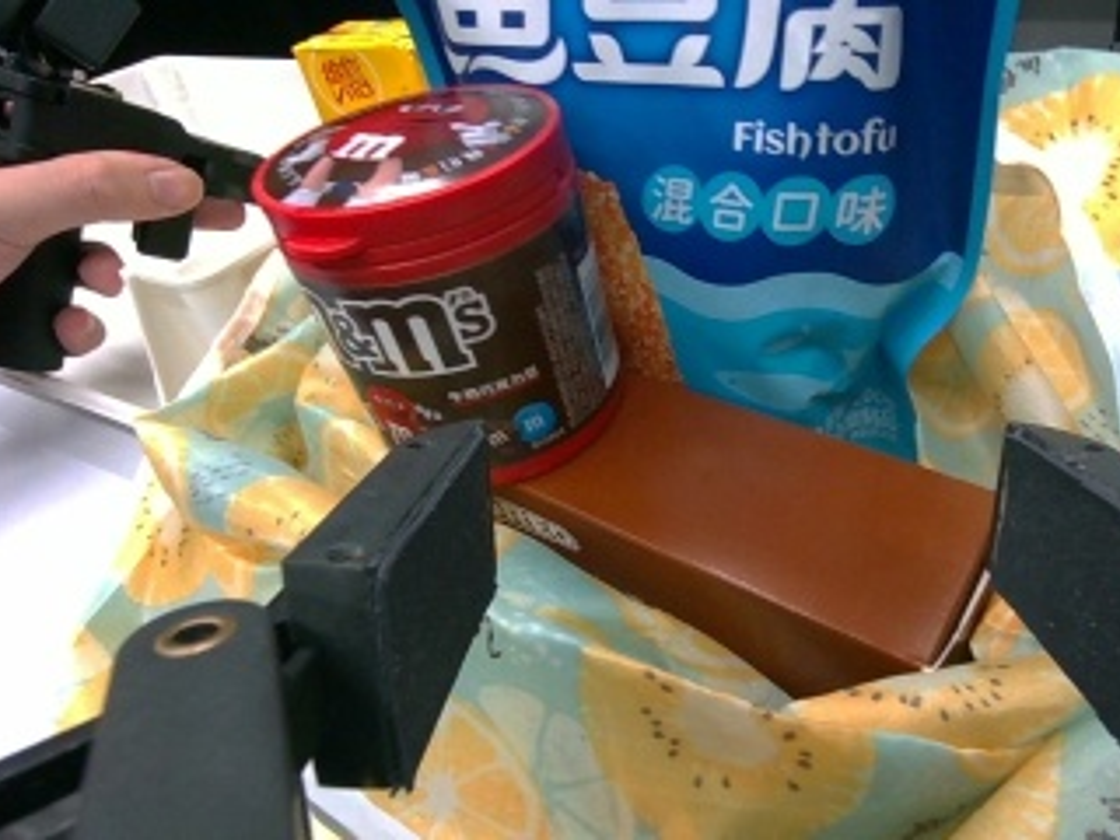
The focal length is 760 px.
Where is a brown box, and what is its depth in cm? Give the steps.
Pixel: (775, 526)
Endpoints: (583, 451), (971, 630)
Apparent size = √((971 − 583)² + (630 − 451)²) = 427 px
Actual size ≈ 9.5 cm
Depth = focal length × actual size / apparent size = 760 × 9.5 / 427 = 16.9 cm
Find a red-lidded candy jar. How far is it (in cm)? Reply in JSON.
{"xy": [439, 264], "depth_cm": 14.4}
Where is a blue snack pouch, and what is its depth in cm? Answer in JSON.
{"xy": [757, 173], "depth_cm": 17.2}
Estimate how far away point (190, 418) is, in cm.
20.1
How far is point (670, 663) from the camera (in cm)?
16.2
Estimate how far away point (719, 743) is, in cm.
12.1
